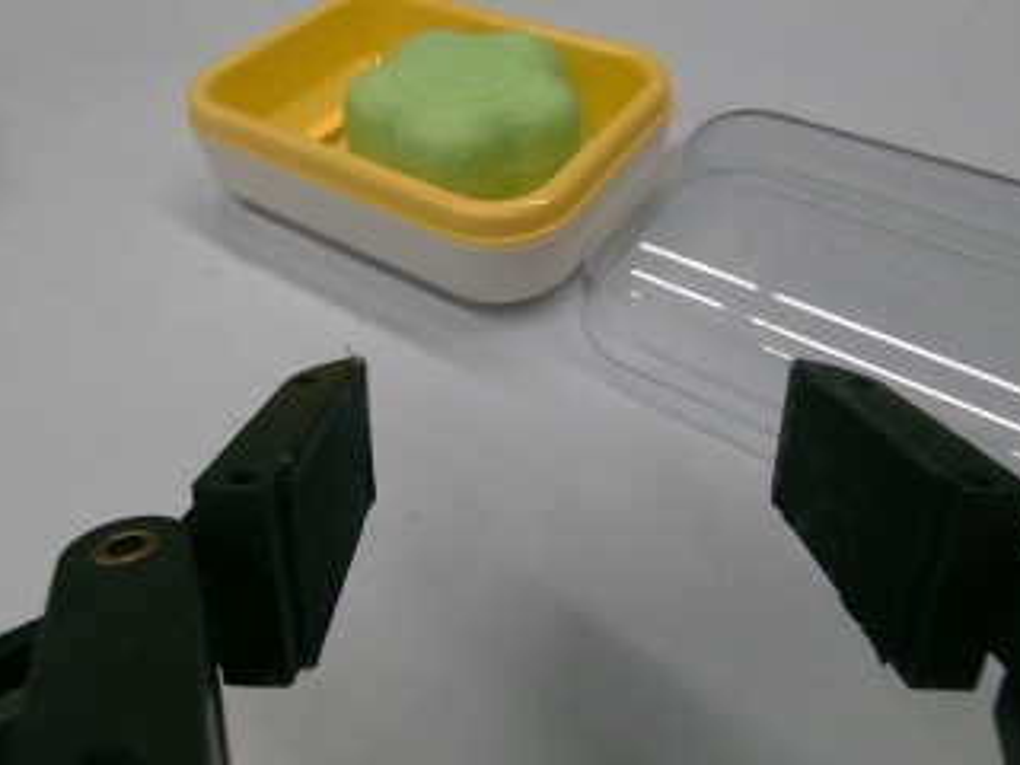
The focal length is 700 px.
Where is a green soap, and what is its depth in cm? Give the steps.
Pixel: (463, 116)
Edge pixels: (345, 116), (578, 116)
Size in the image = 578 − 345 = 233 px
True size ≈ 6.2 cm
Distance from the camera = focal length × true size / size in the image = 700 × 6.2 / 233 = 18.6 cm
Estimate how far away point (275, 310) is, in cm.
19.6
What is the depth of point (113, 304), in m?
0.201
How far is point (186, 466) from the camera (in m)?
0.164
